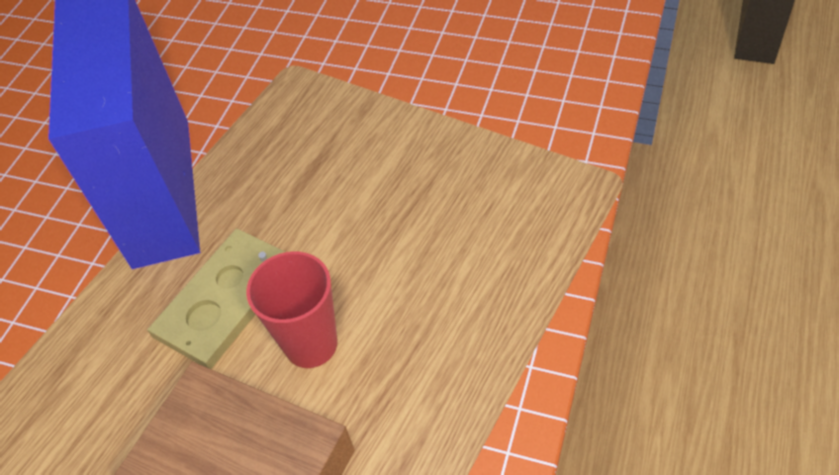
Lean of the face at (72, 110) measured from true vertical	90 deg
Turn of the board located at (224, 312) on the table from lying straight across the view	59 deg
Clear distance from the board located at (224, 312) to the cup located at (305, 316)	4 cm
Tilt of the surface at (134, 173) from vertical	0 deg
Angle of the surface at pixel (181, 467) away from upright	90 deg
